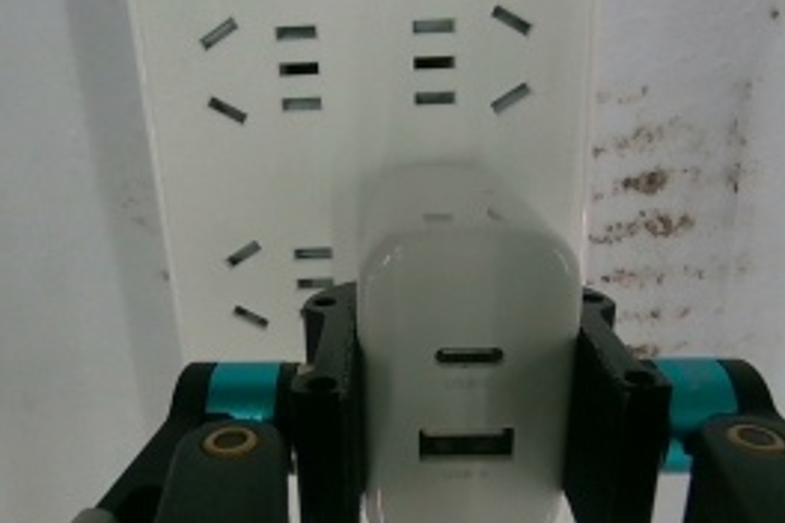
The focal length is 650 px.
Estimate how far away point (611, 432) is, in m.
0.080
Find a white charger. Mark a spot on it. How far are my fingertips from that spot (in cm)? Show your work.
Where the fingertips would meet: at (437, 333), depth: about 11.2 cm
White charger: at (471, 289), depth: about 8.3 cm
Forward = object depth - fingertip depth = 8.3 - 11.2 = -2.9 cm
Right of the fingertips: about 0.2 cm
Down from the fingertips: about -0.7 cm
Total distance = sqrt(forward^2 + right^2 + down^2) = sqrt((-2.9)^2 + 0.2^2 + (-0.7)^2) = 3.0 cm
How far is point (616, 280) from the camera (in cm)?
16.2
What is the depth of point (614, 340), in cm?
8.9
